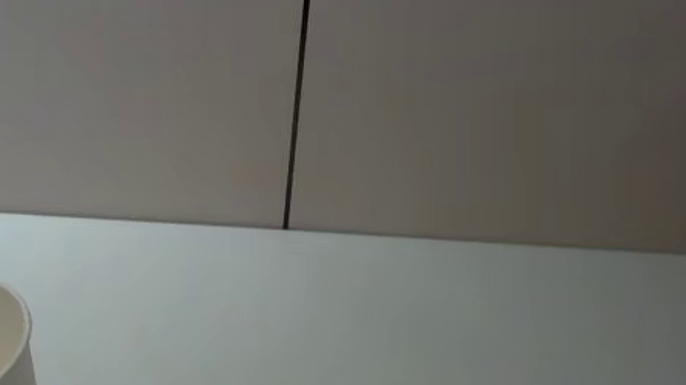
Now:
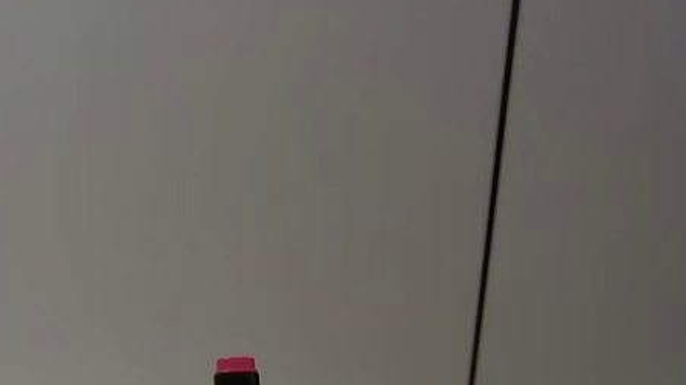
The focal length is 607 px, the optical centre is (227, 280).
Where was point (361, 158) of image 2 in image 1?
out of view
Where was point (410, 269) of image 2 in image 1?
[272, 69]
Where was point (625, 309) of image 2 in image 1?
[443, 106]
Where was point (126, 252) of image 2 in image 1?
[17, 52]
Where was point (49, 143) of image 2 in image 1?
out of view
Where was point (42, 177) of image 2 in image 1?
out of view
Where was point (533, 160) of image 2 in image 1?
out of view
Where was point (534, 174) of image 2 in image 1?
out of view
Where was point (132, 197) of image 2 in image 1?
out of view
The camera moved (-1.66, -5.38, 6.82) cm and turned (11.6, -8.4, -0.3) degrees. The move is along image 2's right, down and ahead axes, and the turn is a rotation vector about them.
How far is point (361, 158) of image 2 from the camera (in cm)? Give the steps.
Match in image 1: out of view, so can't triangulate
Depth by eye ≈ 34.4 cm
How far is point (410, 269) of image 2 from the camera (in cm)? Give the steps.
Match in image 1: (272, 69)
Lens distortion: small
Without the rotation = (272, 69) rotated by (-11.6, 8.4, 0.3) degrees = (360, 197)
Shift in y = 197 - 269 = -72 px
Pixels from centre = 197 - 280 = -83 px
Depth = (focal length * move down - pixels from centre * move ahead) / shift = (607 * (-5.38) - (-83) * 6.82) / (-72) = (-3265.66 - (-566.06)) / (-72) = -2699.6 / (-72) = 37.5 cm
